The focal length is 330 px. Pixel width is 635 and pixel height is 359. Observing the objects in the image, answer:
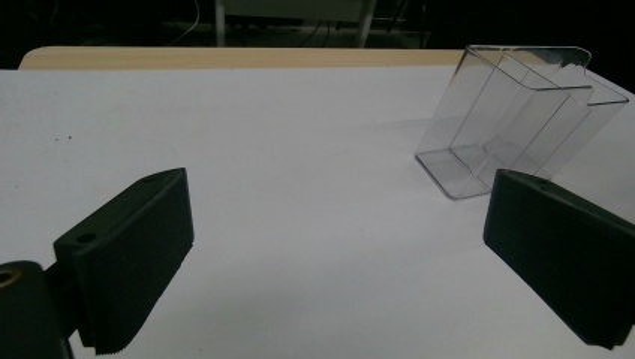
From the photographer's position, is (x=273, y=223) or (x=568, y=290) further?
(x=273, y=223)

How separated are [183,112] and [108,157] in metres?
0.075

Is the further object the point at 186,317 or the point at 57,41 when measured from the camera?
the point at 57,41

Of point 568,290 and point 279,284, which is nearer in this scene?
point 568,290

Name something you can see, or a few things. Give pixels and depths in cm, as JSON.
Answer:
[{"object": "box", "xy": [517, 112], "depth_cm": 20.6}]

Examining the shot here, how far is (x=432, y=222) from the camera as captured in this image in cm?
24.3

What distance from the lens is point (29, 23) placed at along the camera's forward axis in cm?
126.8

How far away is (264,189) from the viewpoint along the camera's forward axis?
23.9cm

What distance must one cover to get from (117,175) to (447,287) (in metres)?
0.234

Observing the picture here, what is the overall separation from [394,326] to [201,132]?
0.680 ft

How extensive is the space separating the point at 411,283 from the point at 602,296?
144mm

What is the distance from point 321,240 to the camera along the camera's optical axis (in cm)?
21.6

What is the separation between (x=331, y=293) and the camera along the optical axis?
0.191 m

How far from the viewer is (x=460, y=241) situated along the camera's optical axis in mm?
234

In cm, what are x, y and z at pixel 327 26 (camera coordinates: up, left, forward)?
(101.3, -6.1, 213.5)

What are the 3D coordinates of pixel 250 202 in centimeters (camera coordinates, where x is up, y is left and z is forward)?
(-1.6, 4.7, 22.8)

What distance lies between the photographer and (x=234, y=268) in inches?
7.54

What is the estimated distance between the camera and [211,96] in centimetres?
31.2
